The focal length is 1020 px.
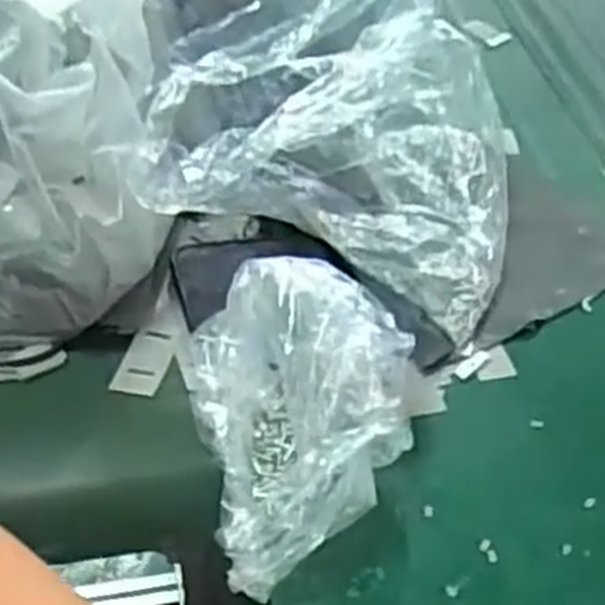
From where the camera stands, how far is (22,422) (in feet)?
1.76

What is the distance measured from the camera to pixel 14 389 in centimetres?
54.9

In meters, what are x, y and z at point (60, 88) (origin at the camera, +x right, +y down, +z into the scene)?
(-0.121, -0.106, 0.522)

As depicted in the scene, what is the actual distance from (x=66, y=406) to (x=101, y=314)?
58 millimetres

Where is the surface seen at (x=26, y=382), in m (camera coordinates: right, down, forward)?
(-0.150, 0.044, 0.549)

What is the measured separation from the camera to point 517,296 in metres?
0.62

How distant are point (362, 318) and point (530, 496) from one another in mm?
126

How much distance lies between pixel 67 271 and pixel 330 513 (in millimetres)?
191

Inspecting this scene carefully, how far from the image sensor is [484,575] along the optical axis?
0.48 meters

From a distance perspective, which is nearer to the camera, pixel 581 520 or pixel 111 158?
pixel 581 520

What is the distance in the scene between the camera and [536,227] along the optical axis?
2.267ft

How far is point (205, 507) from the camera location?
0.50m

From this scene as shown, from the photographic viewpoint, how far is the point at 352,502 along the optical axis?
0.48m

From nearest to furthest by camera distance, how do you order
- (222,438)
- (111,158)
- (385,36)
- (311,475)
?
(311,475)
(222,438)
(111,158)
(385,36)

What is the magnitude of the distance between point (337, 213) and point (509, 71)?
0.32 meters

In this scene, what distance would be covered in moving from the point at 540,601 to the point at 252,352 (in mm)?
192

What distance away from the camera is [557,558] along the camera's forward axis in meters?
0.49

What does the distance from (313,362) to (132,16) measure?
0.24 meters

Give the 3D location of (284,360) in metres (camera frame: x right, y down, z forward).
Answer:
(-0.009, 0.031, 0.535)

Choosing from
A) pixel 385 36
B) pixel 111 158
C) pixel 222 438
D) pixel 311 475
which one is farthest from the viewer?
pixel 385 36

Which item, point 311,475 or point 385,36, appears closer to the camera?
point 311,475

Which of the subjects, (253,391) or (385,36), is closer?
(253,391)

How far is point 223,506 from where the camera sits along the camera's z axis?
49.2cm
